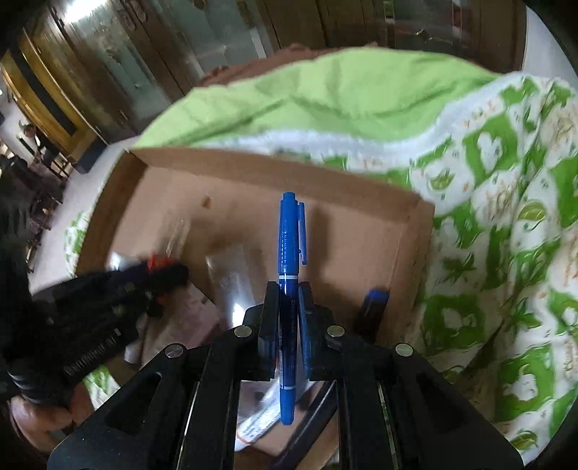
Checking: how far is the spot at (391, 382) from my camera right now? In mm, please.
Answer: 55 mm.
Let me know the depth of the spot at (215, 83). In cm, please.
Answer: 36.1 cm.
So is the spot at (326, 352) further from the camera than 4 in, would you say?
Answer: No.
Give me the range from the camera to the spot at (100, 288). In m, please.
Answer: 0.113 m.
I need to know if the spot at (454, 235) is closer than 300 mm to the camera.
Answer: Yes.
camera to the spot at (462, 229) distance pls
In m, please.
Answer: 0.102 m.
